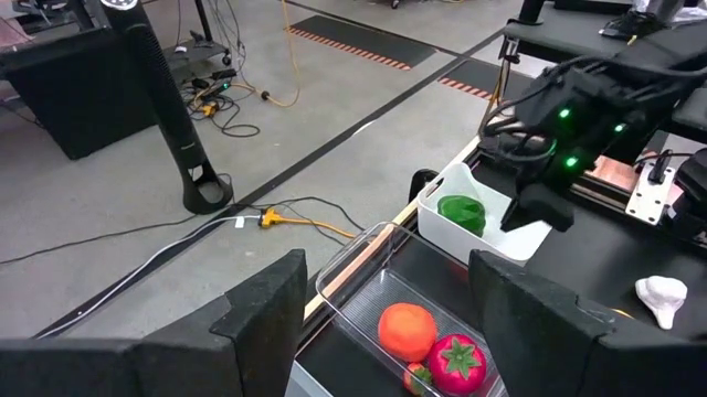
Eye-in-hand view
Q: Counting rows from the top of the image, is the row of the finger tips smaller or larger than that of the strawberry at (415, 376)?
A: The row number is smaller for the finger tips.
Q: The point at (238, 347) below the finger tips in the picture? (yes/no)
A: Yes.
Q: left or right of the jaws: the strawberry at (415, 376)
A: Right, I think.
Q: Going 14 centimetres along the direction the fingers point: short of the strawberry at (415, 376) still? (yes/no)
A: yes
